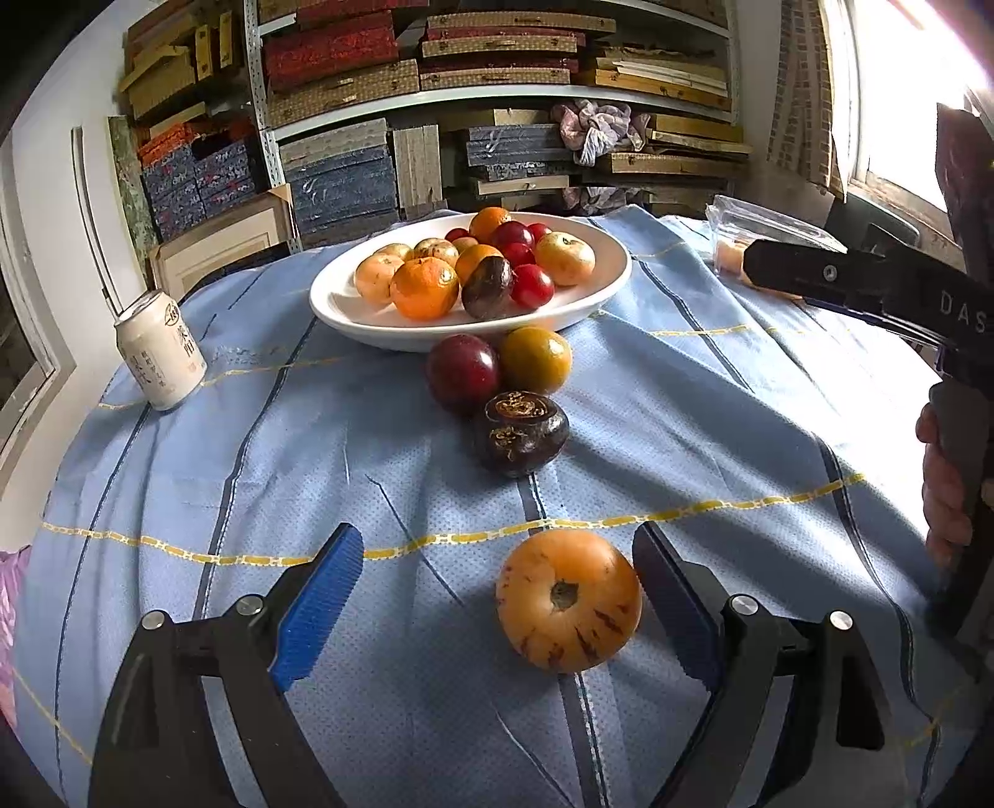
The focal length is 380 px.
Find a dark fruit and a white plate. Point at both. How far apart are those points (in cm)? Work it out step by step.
Dark fruit: at (519, 430), depth ~ 16.0 cm
White plate: at (402, 337), depth ~ 20.0 cm
Offset in the image plane ~ 7.9 cm
Depth offset = 20.0 - 16.0 = 4.0 cm
Straight-line distance = sqrt(offset in the image plane**2 + depth offset**2) = sqrt(7.9**2 + 4.0**2) = 8.9 cm
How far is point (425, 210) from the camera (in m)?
1.24
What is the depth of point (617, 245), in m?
0.28
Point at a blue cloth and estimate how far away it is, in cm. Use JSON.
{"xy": [737, 413], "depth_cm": 17.8}
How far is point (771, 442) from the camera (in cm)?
16.4
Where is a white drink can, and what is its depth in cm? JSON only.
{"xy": [181, 366], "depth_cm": 22.4}
